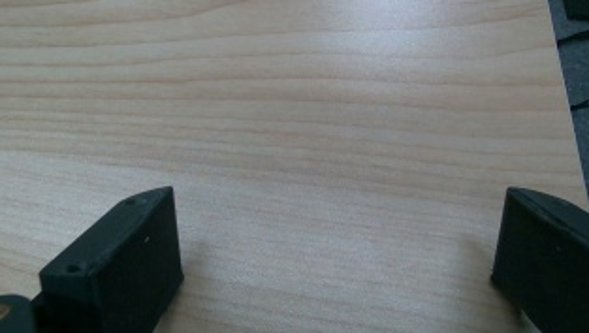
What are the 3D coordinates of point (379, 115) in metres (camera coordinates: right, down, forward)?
(0.026, -0.015, 0.125)

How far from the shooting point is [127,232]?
70 mm

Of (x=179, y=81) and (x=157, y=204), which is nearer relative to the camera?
(x=157, y=204)

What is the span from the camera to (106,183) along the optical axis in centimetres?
11.5

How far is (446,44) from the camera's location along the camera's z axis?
14.1cm

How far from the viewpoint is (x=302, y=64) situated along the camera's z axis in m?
0.137

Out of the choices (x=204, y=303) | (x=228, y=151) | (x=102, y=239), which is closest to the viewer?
(x=102, y=239)

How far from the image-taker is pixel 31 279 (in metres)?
0.102

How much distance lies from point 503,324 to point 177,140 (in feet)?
0.326

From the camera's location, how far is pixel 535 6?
15.0cm

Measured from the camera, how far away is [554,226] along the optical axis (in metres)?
0.070

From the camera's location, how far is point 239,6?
15.3cm

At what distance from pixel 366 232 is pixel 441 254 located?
0.020 m

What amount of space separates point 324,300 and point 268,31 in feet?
0.311

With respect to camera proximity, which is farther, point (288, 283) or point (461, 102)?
point (461, 102)

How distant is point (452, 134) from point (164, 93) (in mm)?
90

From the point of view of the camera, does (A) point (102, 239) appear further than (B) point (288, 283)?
No

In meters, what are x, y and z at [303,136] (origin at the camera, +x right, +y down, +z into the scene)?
(0.003, -0.009, 0.122)

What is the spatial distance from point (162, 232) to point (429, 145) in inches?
3.09

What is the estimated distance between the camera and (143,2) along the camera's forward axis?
155mm

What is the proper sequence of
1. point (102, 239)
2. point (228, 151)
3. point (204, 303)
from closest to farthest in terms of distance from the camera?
point (102, 239)
point (204, 303)
point (228, 151)

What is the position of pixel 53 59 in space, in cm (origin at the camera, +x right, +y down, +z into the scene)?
(-8.1, -3.6, 14.1)

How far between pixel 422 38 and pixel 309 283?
94 mm
